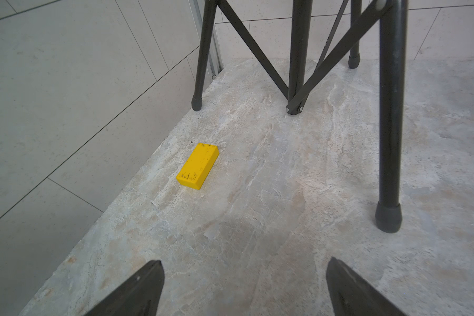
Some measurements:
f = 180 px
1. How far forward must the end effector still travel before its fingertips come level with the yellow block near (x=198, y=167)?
About 138 millimetres.
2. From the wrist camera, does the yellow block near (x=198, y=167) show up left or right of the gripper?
Left.
